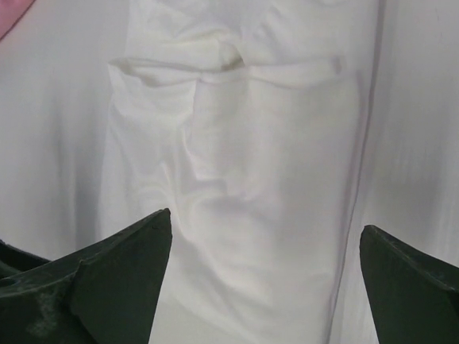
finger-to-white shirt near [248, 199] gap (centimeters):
11.5
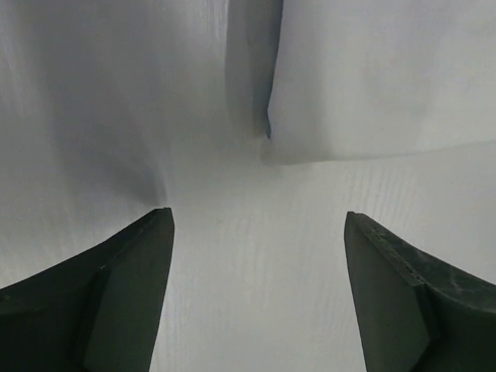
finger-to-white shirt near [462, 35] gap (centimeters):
9.5
